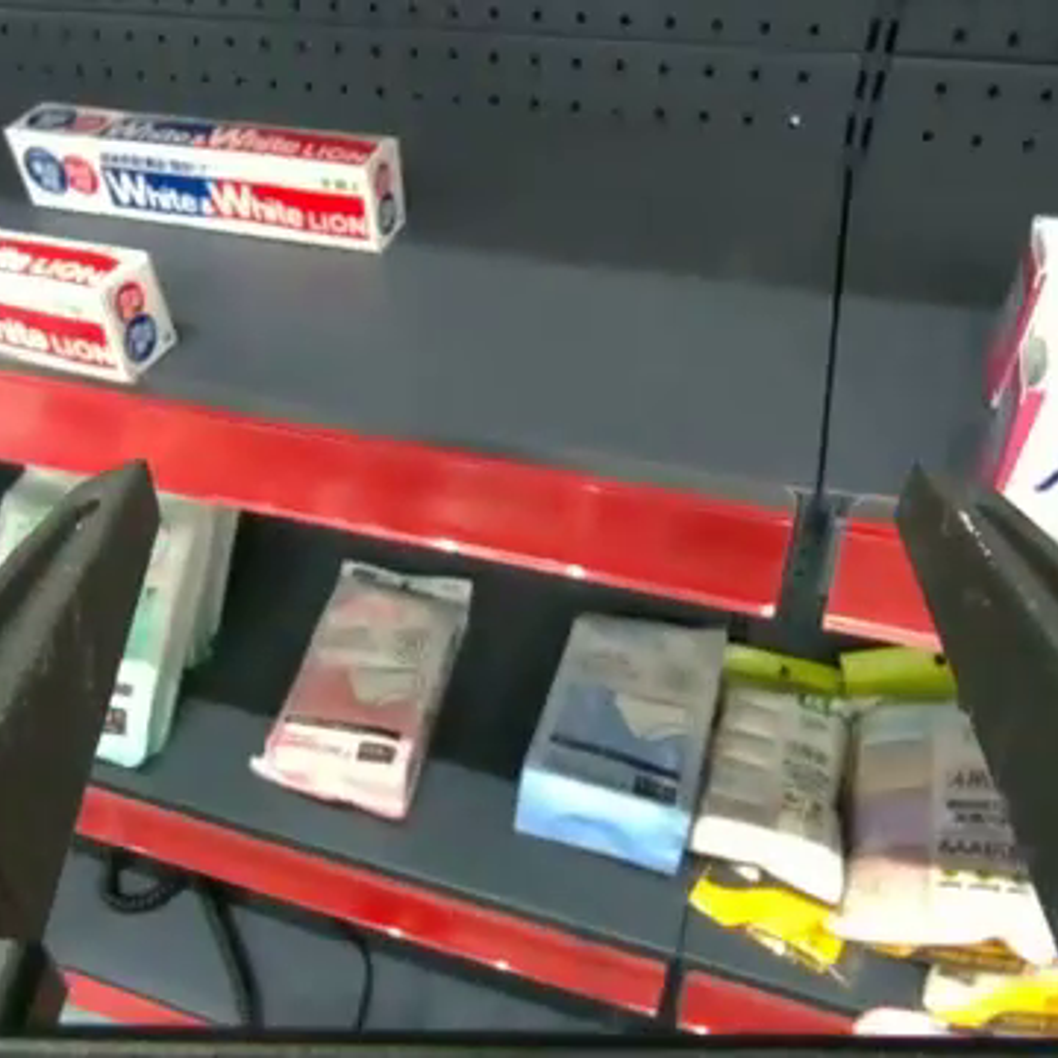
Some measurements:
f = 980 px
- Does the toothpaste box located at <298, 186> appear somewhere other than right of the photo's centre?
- yes
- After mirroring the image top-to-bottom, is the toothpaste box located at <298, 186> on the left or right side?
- left
